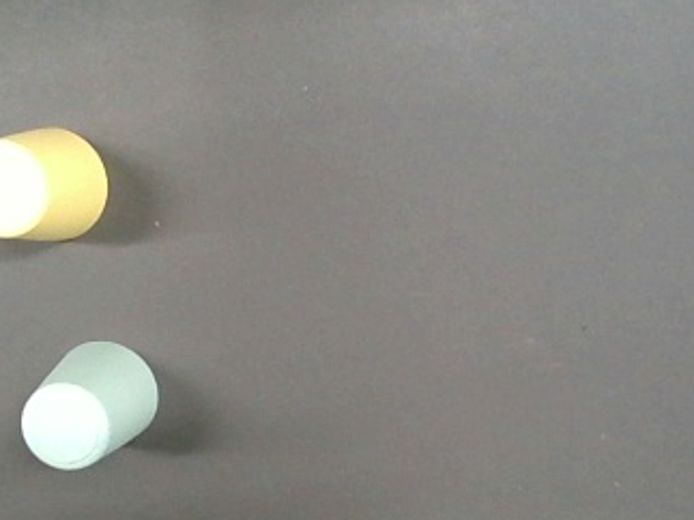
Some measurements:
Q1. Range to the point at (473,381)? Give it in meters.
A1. Around 0.578 m

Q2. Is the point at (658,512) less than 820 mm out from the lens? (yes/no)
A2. Yes

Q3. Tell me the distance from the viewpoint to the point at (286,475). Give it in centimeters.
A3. Around 58.9 cm

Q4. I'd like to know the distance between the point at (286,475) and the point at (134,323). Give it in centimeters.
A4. Around 15.4 cm

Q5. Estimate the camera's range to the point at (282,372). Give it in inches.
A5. Around 22.8 in

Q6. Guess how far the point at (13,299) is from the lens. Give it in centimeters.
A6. Around 57.7 cm

